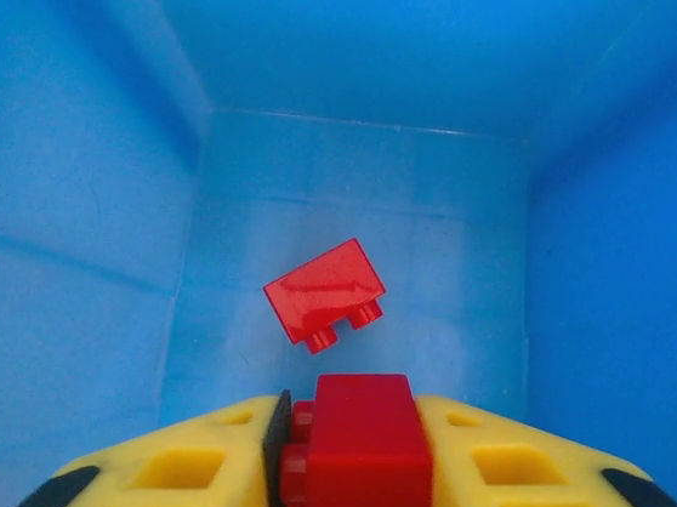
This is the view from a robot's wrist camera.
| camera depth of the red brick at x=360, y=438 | 7.2 centimeters |
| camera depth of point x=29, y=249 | 9.2 centimeters |
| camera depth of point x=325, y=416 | 8.0 centimeters |
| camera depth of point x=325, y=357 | 16.6 centimeters |
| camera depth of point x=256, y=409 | 8.3 centimeters |
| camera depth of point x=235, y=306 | 16.9 centimeters |
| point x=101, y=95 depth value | 10.9 centimeters |
